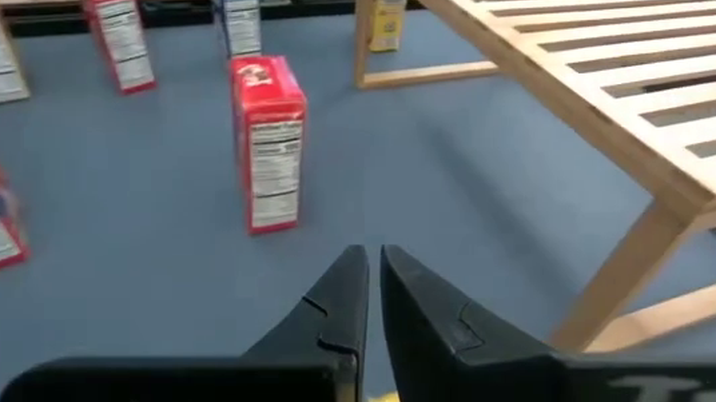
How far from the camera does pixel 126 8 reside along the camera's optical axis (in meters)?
0.429

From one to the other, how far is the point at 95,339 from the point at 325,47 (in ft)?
1.521

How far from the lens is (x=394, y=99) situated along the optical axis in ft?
1.702

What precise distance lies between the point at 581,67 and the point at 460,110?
0.865ft

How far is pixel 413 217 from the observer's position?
385 mm

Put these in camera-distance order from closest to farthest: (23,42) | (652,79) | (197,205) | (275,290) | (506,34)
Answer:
(652,79), (506,34), (275,290), (197,205), (23,42)

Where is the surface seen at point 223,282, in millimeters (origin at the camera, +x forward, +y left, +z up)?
(322, 101, -61)

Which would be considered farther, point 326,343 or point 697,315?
point 697,315

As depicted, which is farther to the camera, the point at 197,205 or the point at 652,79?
the point at 197,205

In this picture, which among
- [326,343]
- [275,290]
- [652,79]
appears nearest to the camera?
[326,343]

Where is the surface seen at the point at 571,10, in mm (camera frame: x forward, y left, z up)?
(324, -159, 142)

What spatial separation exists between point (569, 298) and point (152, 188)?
0.359m

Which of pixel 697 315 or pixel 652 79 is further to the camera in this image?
pixel 697 315

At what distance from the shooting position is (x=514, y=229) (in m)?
0.387

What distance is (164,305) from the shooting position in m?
0.304

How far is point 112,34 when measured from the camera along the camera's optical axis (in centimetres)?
43.6

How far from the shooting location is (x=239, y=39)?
1.615 feet

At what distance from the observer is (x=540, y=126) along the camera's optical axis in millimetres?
507

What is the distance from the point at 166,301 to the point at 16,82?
0.333 metres

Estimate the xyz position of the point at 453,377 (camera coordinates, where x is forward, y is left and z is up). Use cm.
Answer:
(6.3, -1.4, -2.5)

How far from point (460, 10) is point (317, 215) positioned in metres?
0.197

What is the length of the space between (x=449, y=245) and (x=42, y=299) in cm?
31.0

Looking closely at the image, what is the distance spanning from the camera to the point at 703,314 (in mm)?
331
